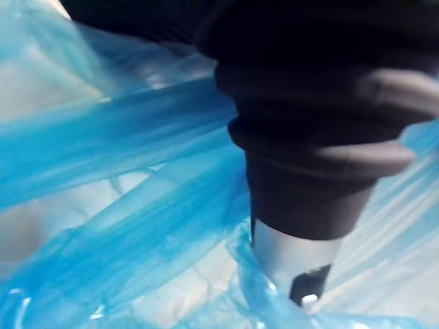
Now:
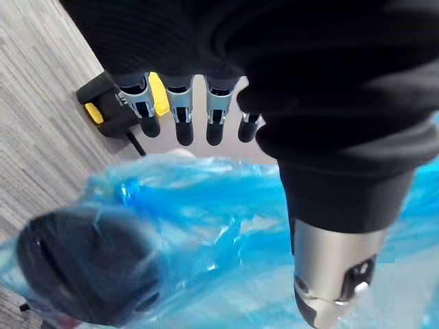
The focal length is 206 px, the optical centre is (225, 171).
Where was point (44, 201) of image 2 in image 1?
out of view
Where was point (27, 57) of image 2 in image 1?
out of view
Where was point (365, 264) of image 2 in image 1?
on the gripper
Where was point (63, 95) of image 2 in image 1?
out of view
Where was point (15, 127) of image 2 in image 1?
out of view
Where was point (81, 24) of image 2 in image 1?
on the gripper
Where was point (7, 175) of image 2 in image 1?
out of view
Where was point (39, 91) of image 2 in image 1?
out of view
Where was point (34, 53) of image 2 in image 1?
out of view
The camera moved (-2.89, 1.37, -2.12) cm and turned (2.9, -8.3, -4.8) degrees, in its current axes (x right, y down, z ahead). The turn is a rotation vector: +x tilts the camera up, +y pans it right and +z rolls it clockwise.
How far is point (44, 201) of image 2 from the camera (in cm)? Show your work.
Match in image 1: out of view, so can't triangulate
Depth by eye: about 68.2 cm
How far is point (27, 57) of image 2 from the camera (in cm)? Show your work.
Match in image 1: out of view, so can't triangulate
Depth by eye: about 82.0 cm
